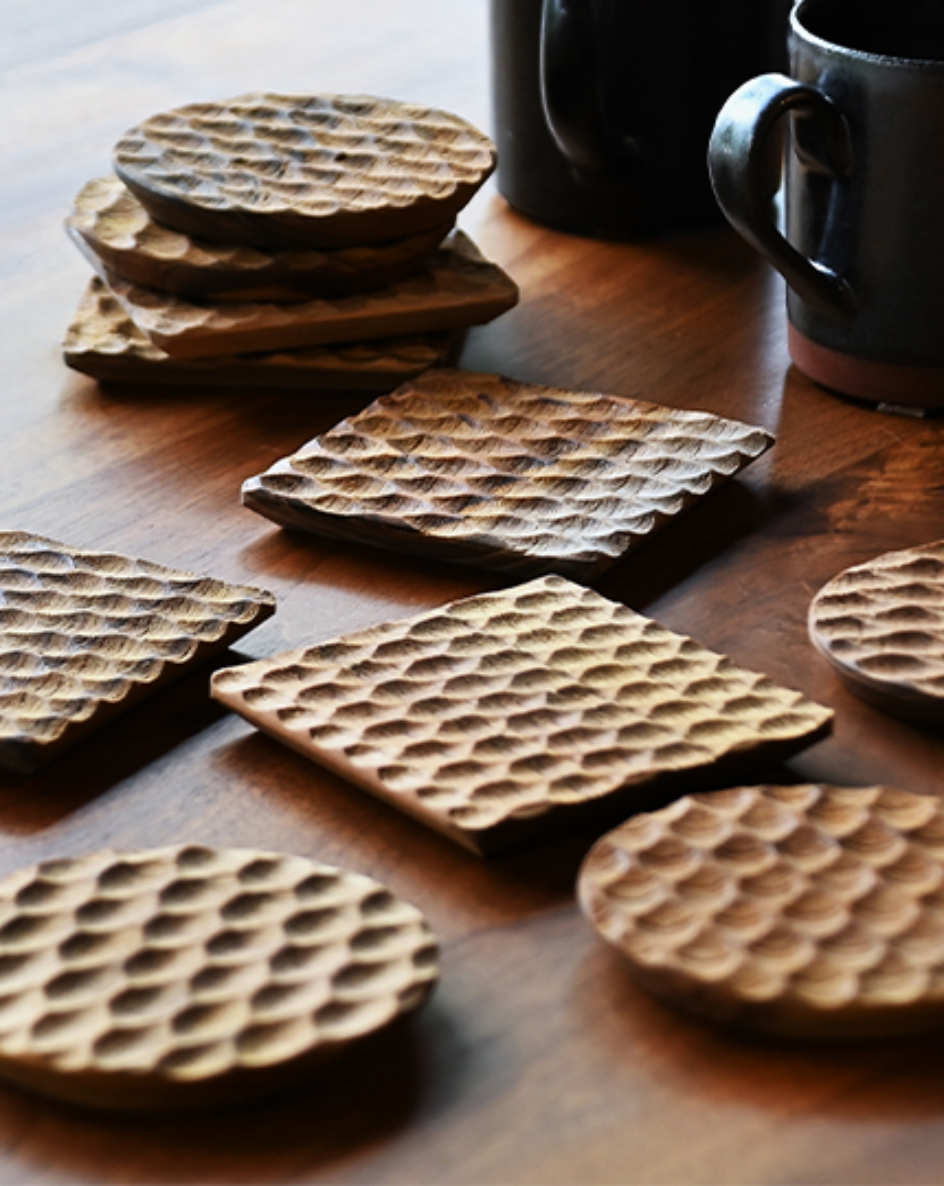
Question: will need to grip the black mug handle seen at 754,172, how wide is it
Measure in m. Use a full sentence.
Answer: A grasp on the black mug handle seen at 754,172 requires a jaw opening of about 0.036 metres.

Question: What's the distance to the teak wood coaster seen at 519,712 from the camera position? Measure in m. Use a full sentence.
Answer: The camera sees the teak wood coaster seen at 519,712 at a depth of 0.524 metres.

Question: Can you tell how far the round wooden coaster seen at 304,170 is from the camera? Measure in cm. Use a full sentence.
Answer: The estimated depth of the round wooden coaster seen at 304,170 from the camera is 67.8 centimetres.

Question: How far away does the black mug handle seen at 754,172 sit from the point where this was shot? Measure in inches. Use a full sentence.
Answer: From the lens, the black mug handle seen at 754,172 is about 24.2 inches away.

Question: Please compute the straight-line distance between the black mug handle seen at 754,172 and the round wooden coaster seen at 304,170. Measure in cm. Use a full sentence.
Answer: Going straight from the black mug handle seen at 754,172 to the round wooden coaster seen at 304,170 covers 13.4 centimetres.

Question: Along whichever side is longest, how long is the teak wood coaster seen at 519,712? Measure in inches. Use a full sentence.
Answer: The estimate for the length of the teak wood coaster seen at 519,712 is 5.2 inches.

